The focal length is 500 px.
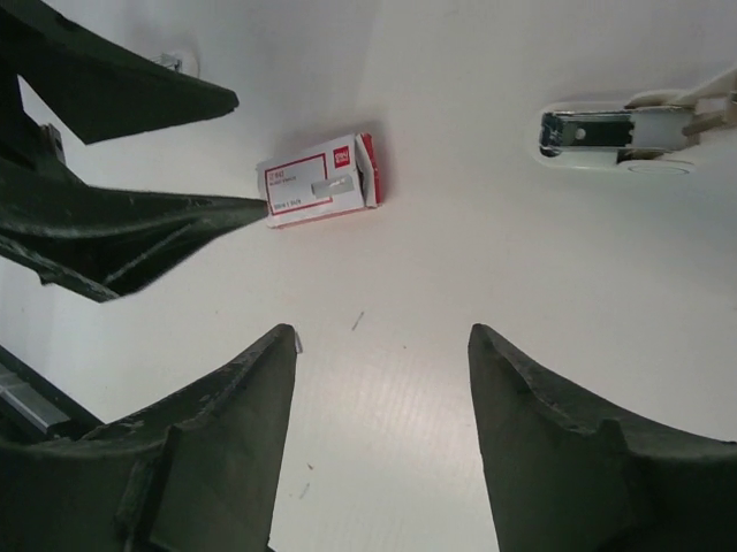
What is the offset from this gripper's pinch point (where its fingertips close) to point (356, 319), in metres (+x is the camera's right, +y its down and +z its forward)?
(-0.010, 0.007, 0.125)

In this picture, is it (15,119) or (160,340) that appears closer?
(15,119)

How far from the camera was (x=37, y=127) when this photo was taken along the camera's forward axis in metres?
0.236

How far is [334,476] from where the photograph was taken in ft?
0.950

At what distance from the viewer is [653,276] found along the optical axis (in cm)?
19.5

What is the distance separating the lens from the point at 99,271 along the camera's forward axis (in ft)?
0.689

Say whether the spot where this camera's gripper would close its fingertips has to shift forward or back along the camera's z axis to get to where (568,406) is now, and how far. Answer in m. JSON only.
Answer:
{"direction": "back", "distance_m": 0.065}

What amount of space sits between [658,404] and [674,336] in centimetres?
2.9

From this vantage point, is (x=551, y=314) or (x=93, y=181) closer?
(x=551, y=314)

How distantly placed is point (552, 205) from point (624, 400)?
8.9 centimetres

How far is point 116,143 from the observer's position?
385 mm

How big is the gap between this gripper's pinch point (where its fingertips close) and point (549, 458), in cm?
7.8

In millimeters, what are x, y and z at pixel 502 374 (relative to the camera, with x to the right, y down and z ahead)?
(29, 21, 106)

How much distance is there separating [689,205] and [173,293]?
1.043 feet

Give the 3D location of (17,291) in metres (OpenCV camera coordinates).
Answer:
(-0.336, 0.015, 0.484)

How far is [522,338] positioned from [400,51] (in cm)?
15.6

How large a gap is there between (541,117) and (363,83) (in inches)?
3.88

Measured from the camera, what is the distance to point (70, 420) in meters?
0.448

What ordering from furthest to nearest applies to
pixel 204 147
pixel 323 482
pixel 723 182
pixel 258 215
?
pixel 204 147 > pixel 323 482 > pixel 258 215 > pixel 723 182

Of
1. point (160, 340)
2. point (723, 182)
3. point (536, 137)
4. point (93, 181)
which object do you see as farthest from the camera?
point (93, 181)

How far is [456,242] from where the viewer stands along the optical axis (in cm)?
24.0

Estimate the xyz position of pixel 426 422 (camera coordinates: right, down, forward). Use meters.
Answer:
(0.030, 0.076, 0.255)

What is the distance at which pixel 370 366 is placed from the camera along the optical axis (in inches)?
10.67

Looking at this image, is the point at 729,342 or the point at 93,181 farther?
the point at 93,181

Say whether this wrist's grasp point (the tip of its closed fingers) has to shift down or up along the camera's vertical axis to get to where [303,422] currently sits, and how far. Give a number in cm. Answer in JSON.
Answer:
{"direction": "down", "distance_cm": 7.1}

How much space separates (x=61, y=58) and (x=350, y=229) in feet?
0.484

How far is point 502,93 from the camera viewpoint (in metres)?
0.224
